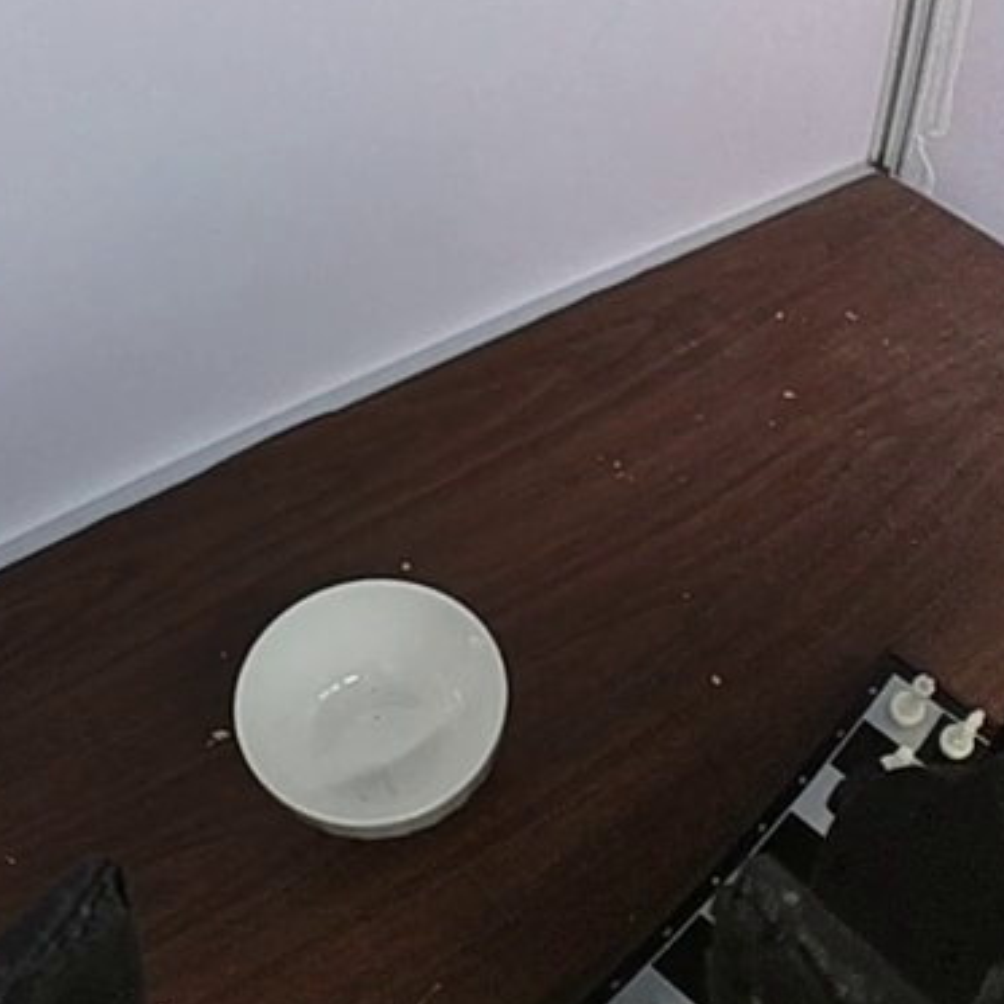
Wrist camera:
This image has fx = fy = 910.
Q: depth of the white bowl at (372, 695)
[centimeters]
A: 42.0 cm
Q: Jaw opening for the white bowl at (372, 695)? [centimeters]
A: 11.7 cm
